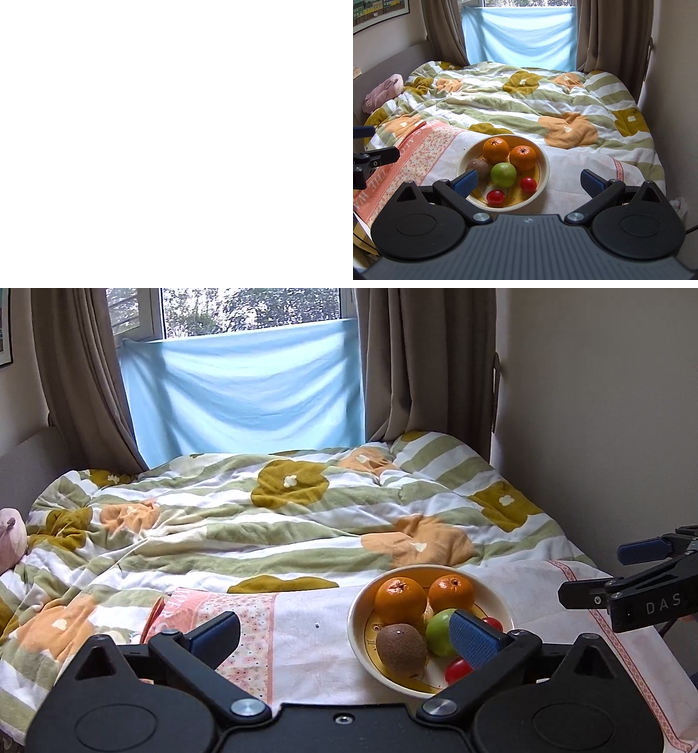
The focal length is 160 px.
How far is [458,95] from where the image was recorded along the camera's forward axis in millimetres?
974

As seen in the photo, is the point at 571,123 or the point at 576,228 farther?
the point at 571,123

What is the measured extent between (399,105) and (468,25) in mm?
1101

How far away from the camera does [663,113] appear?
759mm

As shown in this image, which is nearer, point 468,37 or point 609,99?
point 609,99

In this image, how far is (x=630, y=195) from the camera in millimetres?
75

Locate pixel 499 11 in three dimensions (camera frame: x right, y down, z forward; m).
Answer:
(-0.268, -1.155, 1.202)

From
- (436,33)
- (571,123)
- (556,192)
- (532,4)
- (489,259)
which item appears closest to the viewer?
(489,259)

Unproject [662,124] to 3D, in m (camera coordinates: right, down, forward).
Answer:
(0.875, -0.051, 0.763)

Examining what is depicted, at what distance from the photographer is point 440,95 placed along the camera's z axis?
1024mm

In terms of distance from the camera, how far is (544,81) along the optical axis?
3.134 feet

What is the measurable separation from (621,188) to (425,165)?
0.445 meters

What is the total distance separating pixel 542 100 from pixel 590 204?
821mm

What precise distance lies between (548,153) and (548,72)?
986mm

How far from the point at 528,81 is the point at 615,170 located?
80.3cm

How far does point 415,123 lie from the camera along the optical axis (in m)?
0.819

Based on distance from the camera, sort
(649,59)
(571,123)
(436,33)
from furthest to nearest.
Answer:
(436,33)
(649,59)
(571,123)

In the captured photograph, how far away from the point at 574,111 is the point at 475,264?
0.824m

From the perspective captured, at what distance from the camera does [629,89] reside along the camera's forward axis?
1150mm

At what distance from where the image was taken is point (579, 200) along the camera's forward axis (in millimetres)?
296

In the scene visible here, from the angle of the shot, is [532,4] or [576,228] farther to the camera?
[532,4]

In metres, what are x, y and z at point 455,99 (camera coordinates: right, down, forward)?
(-0.461, -0.214, 0.944)

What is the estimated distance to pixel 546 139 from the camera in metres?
0.682
